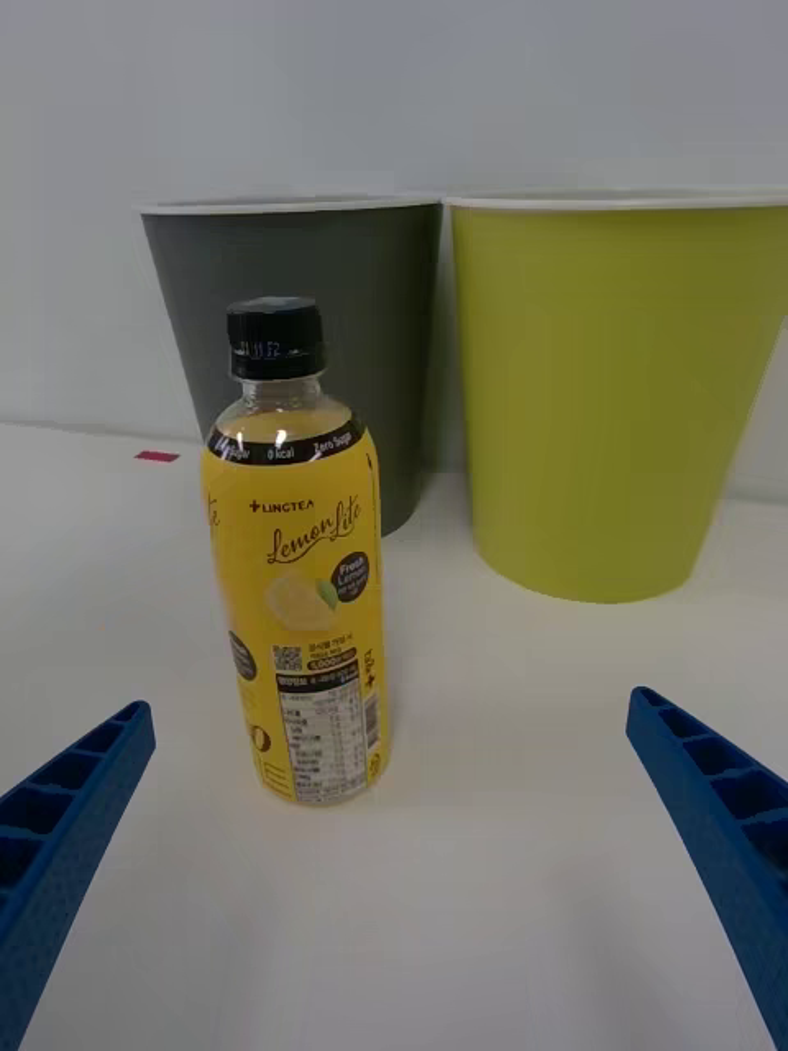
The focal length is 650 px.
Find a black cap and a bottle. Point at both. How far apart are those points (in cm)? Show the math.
Black cap: pixel (266, 337), depth ≈ 19.6 cm
Bottle: pixel (291, 495), depth ≈ 20.5 cm
Gap across the image ≈ 4.8 cm
Depth gap = 20.5 − 19.6 = 0.9 cm
Straight-line distance = √(gap across the image² + depth gap²) = √(4.8² + 0.9²) = 4.9 cm
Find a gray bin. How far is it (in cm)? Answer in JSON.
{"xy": [373, 279], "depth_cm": 37.3}
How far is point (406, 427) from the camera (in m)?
0.459
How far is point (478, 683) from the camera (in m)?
0.347
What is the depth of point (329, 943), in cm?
23.1
